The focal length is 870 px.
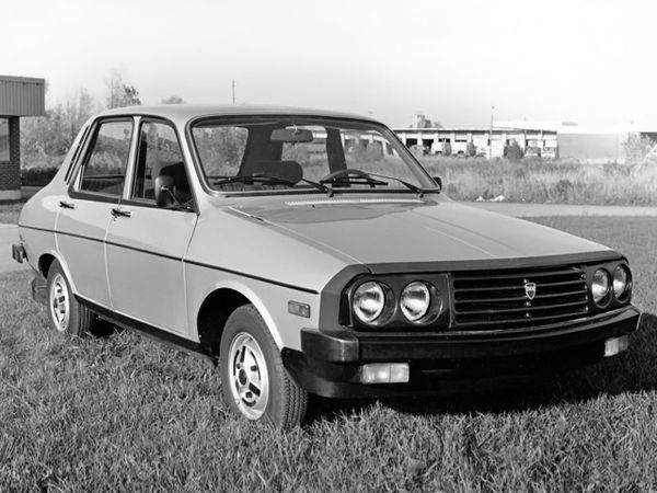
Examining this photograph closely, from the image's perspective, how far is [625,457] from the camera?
3.84 metres

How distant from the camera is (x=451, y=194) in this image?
26734 millimetres

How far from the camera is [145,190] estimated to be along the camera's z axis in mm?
5426

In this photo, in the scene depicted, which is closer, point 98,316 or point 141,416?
point 141,416

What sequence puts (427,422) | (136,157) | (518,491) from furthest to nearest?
(136,157), (427,422), (518,491)

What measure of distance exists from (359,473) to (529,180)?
2385 centimetres

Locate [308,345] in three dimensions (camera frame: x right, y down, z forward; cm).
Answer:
(-9, 43, 379)

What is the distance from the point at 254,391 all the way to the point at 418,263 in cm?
111

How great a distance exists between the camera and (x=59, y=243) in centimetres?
622

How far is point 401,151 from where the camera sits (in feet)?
19.3

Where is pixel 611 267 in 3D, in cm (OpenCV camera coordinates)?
(143, 11, 441)

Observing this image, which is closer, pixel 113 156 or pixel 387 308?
pixel 387 308

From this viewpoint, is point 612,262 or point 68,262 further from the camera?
point 68,262

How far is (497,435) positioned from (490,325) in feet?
1.83

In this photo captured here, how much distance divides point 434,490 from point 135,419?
1637 millimetres

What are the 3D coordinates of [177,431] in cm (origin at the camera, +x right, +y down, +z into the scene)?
(-72, 88, 417)

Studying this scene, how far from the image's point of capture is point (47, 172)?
38.3 meters

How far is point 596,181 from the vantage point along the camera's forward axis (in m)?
25.9

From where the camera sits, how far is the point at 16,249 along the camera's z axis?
7.18 m

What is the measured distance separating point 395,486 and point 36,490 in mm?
1446

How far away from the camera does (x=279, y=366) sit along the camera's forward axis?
13.2ft

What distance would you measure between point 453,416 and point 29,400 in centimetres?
227

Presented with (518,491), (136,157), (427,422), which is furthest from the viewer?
(136,157)
